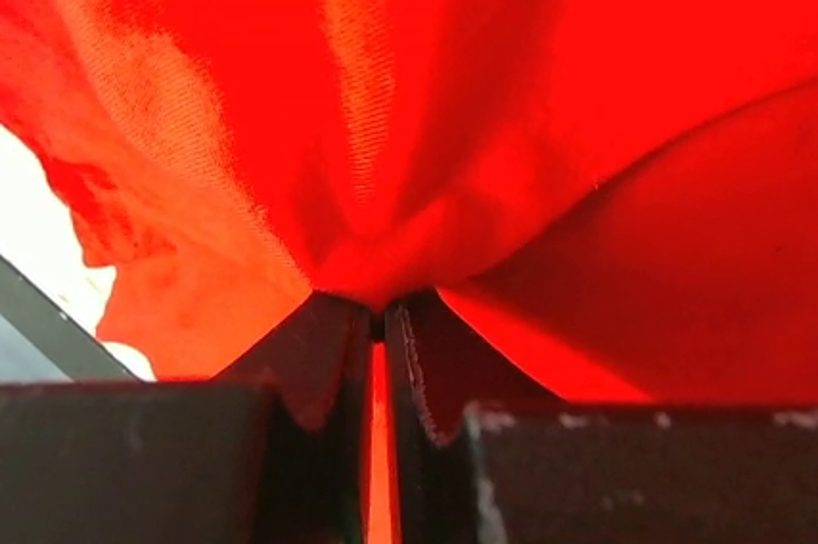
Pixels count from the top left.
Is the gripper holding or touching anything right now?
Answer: Yes, the tips of its jaws are pinching or touching a piece of bright red fabric.
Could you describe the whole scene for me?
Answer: Bright red fabric with soft folds fills most of the view, with some parts looking more orange where the light catches them. Two dark, worn-looking gripper jaws come in from the bottom and meet the fabric near the middle. At the left edge there is a bright white area and part of a dark, straight-edged object.
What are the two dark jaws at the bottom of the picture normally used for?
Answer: Gripping and picking things up
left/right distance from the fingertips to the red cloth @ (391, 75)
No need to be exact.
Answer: Right: 2 millimeters
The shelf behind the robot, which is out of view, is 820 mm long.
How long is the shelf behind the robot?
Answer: 820 mm
